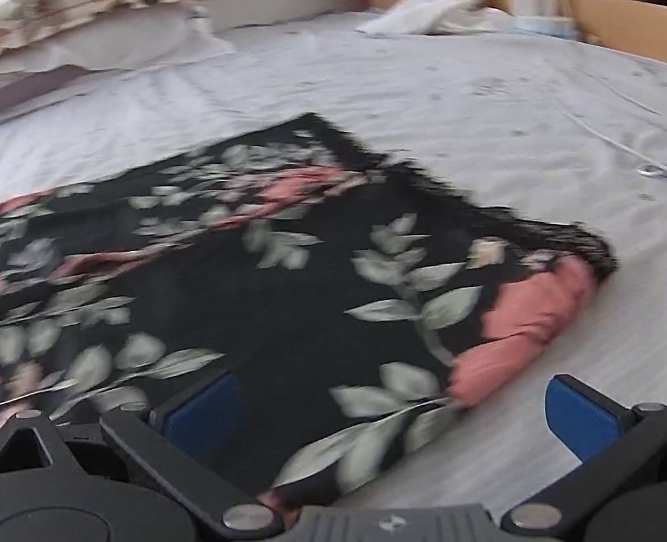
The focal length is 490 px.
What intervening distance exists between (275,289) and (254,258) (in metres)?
0.04

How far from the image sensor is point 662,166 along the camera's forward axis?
1.021 feet

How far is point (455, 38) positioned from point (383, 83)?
0.33 metres

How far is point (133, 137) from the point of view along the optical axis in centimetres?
59.8

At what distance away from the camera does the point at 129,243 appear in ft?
1.10

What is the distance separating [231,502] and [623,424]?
7.6cm

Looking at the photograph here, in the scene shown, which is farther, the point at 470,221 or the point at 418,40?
the point at 418,40

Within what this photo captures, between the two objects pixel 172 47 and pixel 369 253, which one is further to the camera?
pixel 172 47

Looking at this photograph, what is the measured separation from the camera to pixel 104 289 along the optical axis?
29.1 centimetres

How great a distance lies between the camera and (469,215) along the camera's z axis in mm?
291

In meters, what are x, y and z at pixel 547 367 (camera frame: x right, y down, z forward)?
(0.090, 0.042, 0.192)

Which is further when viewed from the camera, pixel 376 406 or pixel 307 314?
pixel 307 314

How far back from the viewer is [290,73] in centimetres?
76.5

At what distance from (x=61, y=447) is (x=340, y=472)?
0.11m

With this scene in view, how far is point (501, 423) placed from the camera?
17.4 centimetres

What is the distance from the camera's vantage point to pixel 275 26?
1524 millimetres

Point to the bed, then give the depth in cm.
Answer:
(533, 114), 44.6 cm

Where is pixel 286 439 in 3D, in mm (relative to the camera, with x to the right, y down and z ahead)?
(-19, 66, 185)
